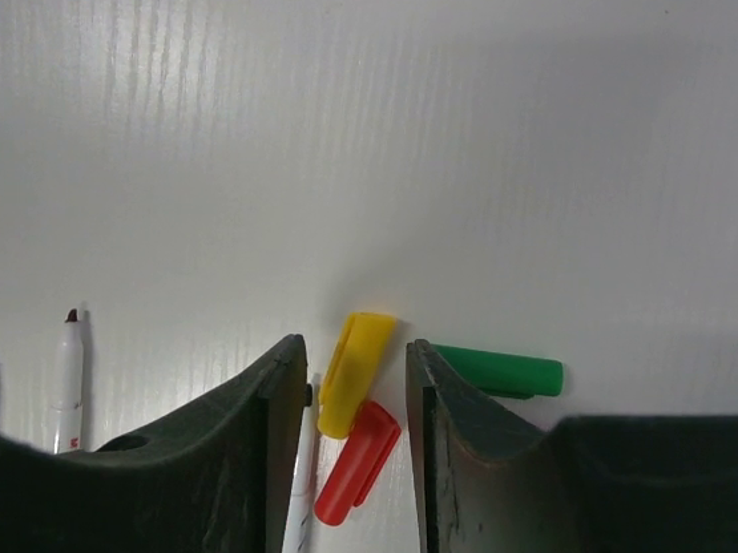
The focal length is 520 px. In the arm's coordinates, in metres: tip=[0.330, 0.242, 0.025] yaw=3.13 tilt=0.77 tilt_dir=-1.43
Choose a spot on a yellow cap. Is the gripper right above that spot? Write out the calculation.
Yellow cap: pixel (367, 334)
Going straight down, the gripper lands at: (369, 336)
Gap right in the image ≈ -0.001 m
Gap up in the image ≈ 0.001 m
Image right, in the arm's axes = (cos(yaw), sin(yaw)) = (cos(3.13), sin(3.13)) = (-1.000, 0.012)
Image up, in the arm's axes = (-sin(yaw), cos(yaw)) = (-0.012, -1.000)
Move = gap right * image right + gap up * image up = -0.001 * (-1.000, 0.012) + 0.001 * (-0.012, -1.000) = (0.001, -0.001) m
Goal = tip + move = (0.330, 0.242) + (0.001, -0.001) = (0.331, 0.241) m
Length of the move = sqrt(0.001^2 + (-0.001)^2) = 0.001 m
Lined up (within 0.02 m)? 0.001 < 0.02, so yes
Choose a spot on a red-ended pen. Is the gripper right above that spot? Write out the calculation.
Red-ended pen: pixel (65, 402)
Going straight down, the gripper lands at: (369, 336)
Gap right in the image ≈ -0.104 m
Gap up in the image ≈ -0.026 m
Image right, in the arm's axes = (cos(yaw), sin(yaw)) = (cos(3.13), sin(3.13)) = (-1.000, 0.012)
Image up, in the arm's axes = (-sin(yaw), cos(yaw)) = (-0.012, -1.000)
Move = gap right * image right + gap up * image up = -0.104 * (-1.000, 0.012) + (-0.026) * (-0.012, -1.000) = (0.104, 0.025) m
Goal = tip + move = (0.330, 0.242) + (0.104, 0.025) = (0.434, 0.267) m
Length of the move = sqrt(0.104^2 + 0.025^2) = 0.107 m
Lined up (within 0.02 m)? 0.107 >= 0.02, so no
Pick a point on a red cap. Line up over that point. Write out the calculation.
Red cap: pixel (372, 438)
Going straight down, the gripper lands at: (369, 336)
Gap right in the image ≈ 0.001 m
Gap up in the image ≈ -0.032 m
Image right, in the arm's axes = (cos(yaw), sin(yaw)) = (cos(3.13), sin(3.13)) = (-1.000, 0.012)
Image up, in the arm's axes = (-sin(yaw), cos(yaw)) = (-0.012, -1.000)
Move = gap right * image right + gap up * image up = 0.001 * (-1.000, 0.012) + (-0.032) * (-0.012, -1.000) = (-0.001, 0.032) m
Goal = tip + move = (0.330, 0.242) + (-0.001, 0.032) = (0.329, 0.274) m
Length of the move = sqrt((-0.001)^2 + 0.032^2) = 0.032 m
Lined up to begin with (within 0.02 m)? 0.032 >= 0.02, so no
